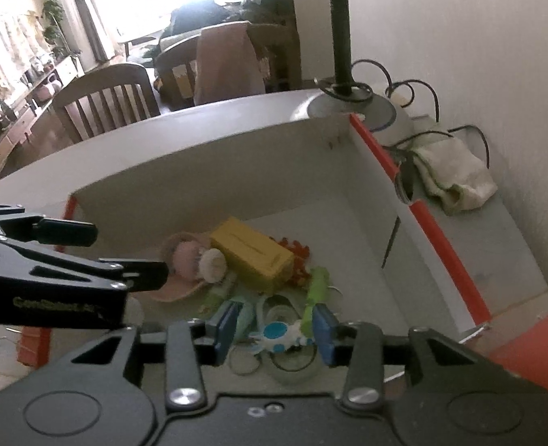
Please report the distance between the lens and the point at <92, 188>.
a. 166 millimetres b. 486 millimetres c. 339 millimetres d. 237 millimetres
d
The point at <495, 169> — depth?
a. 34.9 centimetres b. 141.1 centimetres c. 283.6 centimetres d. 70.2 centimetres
a
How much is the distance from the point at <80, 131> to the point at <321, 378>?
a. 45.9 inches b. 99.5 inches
a
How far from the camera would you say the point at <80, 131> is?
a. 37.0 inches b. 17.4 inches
a
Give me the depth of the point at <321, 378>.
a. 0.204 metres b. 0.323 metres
a
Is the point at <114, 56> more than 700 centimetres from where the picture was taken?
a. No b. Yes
a
